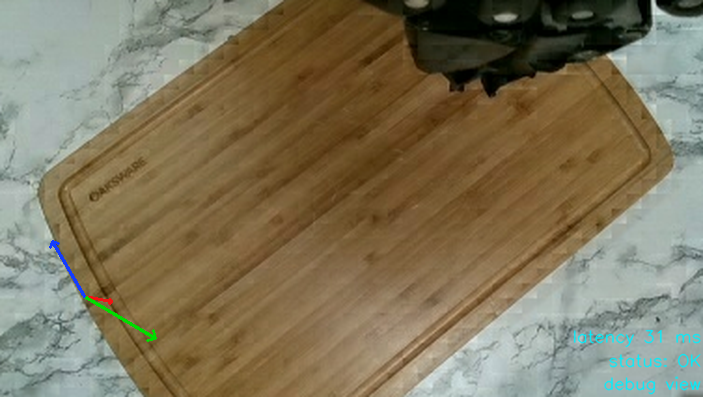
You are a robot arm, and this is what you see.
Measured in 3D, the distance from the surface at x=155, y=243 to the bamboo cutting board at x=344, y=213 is 141 mm.
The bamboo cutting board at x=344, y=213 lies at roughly 425 mm from the camera.
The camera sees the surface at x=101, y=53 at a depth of 486 mm.
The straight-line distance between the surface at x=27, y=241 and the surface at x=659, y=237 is 472 mm.
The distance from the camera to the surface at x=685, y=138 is 431 mm.
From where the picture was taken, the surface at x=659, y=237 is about 415 mm away.
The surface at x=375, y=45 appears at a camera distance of 451 mm.
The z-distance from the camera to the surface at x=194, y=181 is 440 mm.
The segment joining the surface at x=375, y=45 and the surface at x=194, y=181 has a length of 175 mm.
